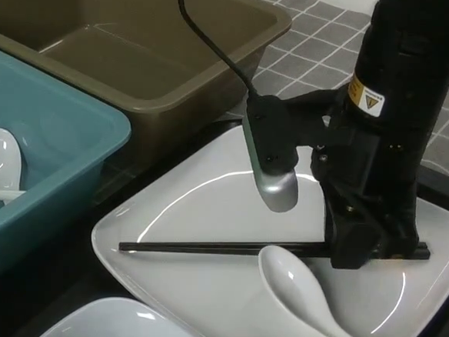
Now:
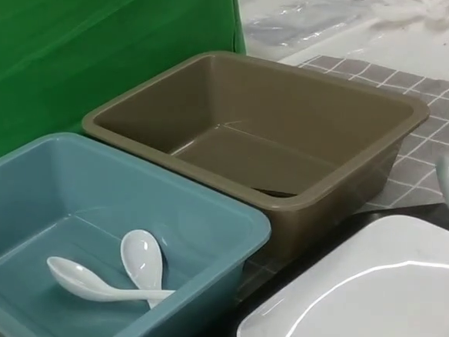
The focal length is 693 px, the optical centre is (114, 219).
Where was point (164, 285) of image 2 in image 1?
[22, 185]
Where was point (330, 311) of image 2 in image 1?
[183, 215]
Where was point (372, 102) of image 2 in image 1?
[238, 10]
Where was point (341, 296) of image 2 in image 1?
[195, 201]
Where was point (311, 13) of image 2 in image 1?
out of view
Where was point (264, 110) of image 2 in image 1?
[134, 12]
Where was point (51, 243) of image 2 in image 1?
out of view
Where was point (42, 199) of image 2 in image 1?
out of view
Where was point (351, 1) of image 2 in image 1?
out of view
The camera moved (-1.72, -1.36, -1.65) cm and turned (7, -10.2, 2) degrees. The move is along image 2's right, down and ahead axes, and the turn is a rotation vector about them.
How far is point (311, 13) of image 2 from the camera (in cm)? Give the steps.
In image 1: out of view, so can't triangulate
Estimated depth ≈ 111.0 cm
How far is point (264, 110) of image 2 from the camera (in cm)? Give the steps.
In image 1: (134, 12)
Lens distortion: small
With the camera's turn undone = (134, 12) rotated by (-7, 10.2, -2) degrees = (251, 96)
Parallax in y = 96 − 110 = -14 px
Pixels from centre = 96 − 219 = -123 px
Depth = (focal length × move down − pixels from centre × move ahead) / parallax = (693 × (-1.36) − (-123) × (-1.65)) / (-14) = (-942.48 − 202.95) / (-14) = -1145.43 / (-14) = 81.8 cm
